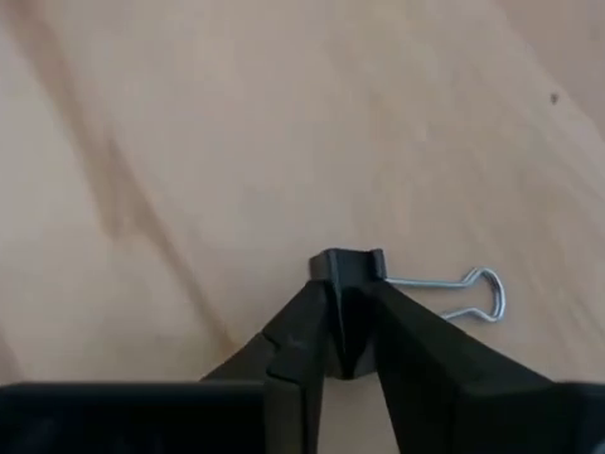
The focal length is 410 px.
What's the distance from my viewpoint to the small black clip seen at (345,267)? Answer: approx. 9.6 cm
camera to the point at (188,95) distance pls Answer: approx. 10.1 cm
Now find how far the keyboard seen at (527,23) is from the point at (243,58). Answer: keyboard not found
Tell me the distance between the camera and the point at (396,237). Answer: approx. 10.0 cm
